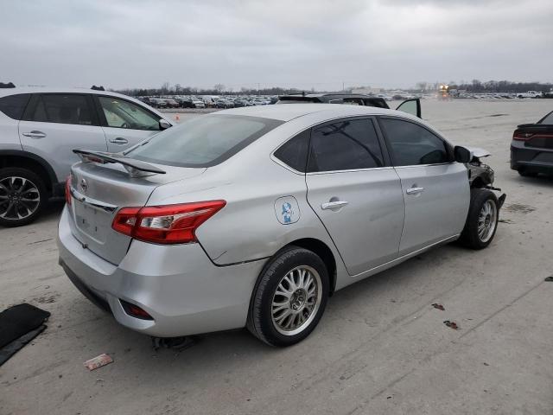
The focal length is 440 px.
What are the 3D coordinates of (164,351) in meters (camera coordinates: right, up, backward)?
(-0.77, -0.98, -3.04)

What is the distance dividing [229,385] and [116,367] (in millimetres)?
775

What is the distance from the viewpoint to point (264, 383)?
2693 millimetres

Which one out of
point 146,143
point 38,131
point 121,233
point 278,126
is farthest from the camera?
point 38,131

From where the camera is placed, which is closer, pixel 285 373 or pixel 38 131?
pixel 285 373

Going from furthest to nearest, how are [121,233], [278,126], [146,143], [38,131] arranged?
[38,131] > [146,143] > [278,126] > [121,233]

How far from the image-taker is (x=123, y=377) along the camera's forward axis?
277cm

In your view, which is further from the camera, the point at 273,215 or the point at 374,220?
the point at 374,220

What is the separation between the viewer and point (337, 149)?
3338 millimetres

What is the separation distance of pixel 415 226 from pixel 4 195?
5.03 meters

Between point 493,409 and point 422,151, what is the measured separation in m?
2.31

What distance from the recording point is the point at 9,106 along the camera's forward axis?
574 centimetres

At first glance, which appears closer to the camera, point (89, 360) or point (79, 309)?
point (89, 360)

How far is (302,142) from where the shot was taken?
312cm

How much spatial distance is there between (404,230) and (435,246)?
2.47 feet

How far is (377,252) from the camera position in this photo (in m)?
3.52

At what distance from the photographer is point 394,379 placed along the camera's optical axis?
2.71 m

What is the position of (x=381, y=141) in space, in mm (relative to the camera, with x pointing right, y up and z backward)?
(872, 549, -3691)

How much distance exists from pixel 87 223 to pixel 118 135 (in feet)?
12.3

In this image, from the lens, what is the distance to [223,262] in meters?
2.54

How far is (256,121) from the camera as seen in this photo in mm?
3289

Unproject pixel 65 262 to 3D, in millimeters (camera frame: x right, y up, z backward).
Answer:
(-1479, -384, -3109)

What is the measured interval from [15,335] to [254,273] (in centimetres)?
187
